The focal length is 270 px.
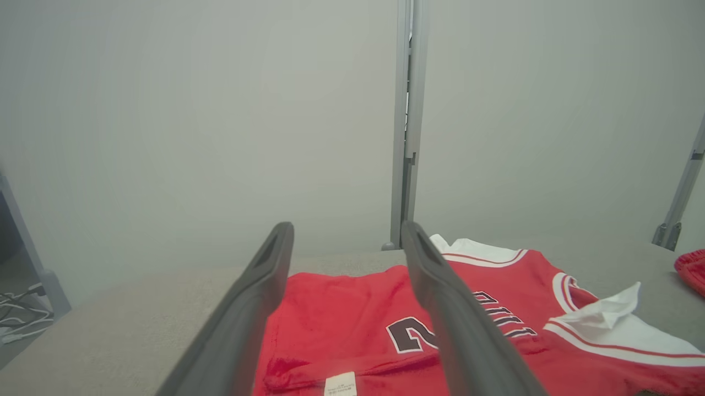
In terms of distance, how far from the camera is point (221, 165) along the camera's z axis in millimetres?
591

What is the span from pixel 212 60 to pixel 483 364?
64.1 centimetres

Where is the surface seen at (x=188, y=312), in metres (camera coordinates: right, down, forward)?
(-0.215, 0.134, 0.345)

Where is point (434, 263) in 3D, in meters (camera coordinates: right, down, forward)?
(0.025, 0.016, 0.081)

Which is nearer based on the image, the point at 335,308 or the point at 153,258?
the point at 335,308

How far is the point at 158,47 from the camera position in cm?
48.8

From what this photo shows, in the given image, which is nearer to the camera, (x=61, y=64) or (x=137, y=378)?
(x=137, y=378)

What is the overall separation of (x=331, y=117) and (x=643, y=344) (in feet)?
1.940

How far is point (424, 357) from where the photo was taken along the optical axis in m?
0.248

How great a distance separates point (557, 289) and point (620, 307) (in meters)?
0.076

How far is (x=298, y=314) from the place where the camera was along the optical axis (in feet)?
1.074

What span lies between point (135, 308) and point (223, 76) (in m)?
0.440

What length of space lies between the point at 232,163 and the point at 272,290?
581 mm

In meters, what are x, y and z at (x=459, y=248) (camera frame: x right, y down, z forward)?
(0.179, 0.065, 0.451)

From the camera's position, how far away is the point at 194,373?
0.054 metres

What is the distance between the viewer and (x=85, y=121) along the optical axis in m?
0.494

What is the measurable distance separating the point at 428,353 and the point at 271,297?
0.224m

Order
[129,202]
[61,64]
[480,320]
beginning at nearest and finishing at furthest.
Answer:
[480,320], [61,64], [129,202]

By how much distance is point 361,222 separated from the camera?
2.331 ft

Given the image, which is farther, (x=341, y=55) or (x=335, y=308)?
(x=341, y=55)

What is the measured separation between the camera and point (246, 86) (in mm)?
546

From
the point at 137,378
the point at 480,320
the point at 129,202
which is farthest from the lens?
the point at 129,202

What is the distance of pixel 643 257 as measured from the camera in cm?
43.6
